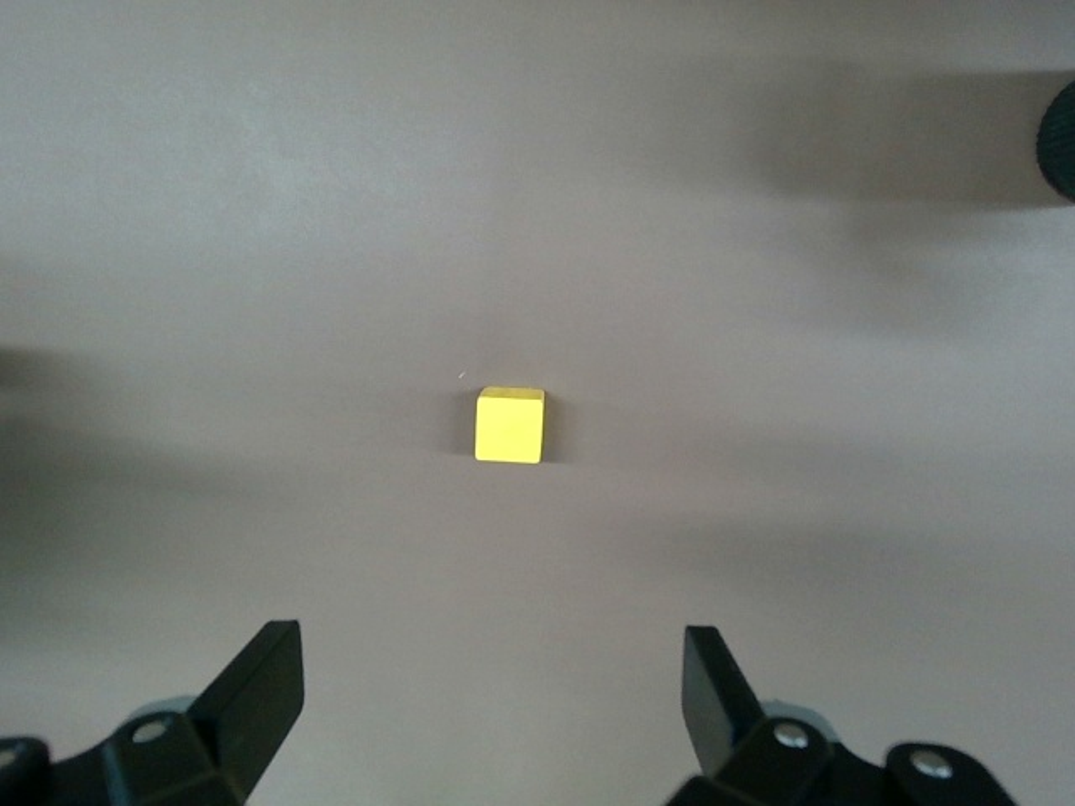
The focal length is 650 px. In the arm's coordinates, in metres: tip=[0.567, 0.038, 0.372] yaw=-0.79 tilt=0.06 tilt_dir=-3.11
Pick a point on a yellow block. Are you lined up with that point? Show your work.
Yellow block: at (509, 427)
Where the gripper would land: (541, 415)
Gap right in the image ≈ -0.023 m
Gap up in the image ≈ -0.009 m
Image right, in the arm's axes = (cos(yaw), sin(yaw)) = (cos(-0.79), sin(-0.79)) = (0.704, -0.710)
Image up, in the arm's axes = (-sin(yaw), cos(yaw)) = (0.710, 0.704)
Move = gap right × image right + gap up × image up = -0.023 × (0.704, -0.710) + (-0.009) × (0.710, 0.704) = (-0.023, 0.010) m
Goal = tip + move = (0.567, 0.038) + (-0.023, 0.010) = (0.544, 0.048) m
Length of the move = √((-0.023)² + 0.010²) = 0.025 m
Lined up (within 0.02 m)? 0.025 ≥ 0.02, so no
